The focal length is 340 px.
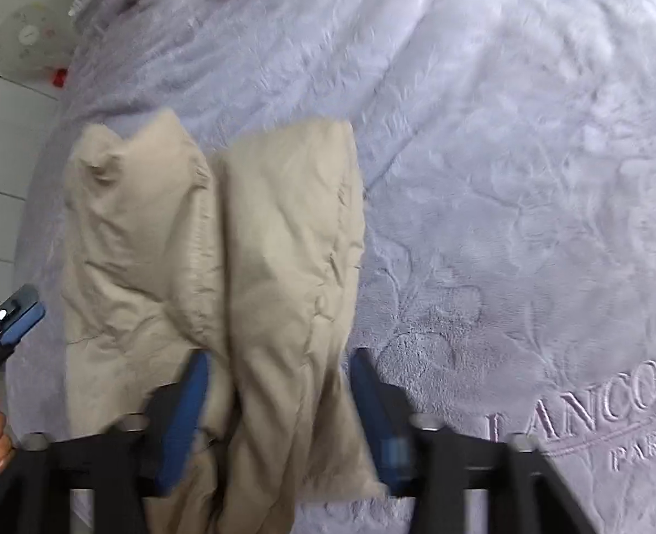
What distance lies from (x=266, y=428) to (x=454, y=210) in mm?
153

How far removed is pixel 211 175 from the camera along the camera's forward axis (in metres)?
0.153

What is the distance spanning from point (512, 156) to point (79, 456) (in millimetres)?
242

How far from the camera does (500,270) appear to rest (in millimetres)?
168

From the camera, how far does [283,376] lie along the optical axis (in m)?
0.121

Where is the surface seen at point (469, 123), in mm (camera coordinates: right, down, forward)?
(97, -94, 200)

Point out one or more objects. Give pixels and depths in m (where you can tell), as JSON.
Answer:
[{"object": "fan", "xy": [24, 38]}, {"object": "jacket", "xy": [286, 254], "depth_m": 0.132}]

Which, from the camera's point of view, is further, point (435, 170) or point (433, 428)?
point (435, 170)

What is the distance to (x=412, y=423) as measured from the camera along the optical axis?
7.9 centimetres

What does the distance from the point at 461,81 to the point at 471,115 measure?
1.39 inches

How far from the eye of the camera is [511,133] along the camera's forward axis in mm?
186

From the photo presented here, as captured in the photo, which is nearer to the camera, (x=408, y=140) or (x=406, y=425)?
(x=406, y=425)

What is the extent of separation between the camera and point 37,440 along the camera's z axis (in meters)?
0.053

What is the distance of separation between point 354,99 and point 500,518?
273 mm

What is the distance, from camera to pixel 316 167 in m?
0.145

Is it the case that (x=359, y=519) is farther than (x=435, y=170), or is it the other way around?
(x=435, y=170)

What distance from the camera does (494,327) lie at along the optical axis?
16.0 cm

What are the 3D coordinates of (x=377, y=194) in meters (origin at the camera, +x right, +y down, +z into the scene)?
(0.033, -0.047, 0.218)
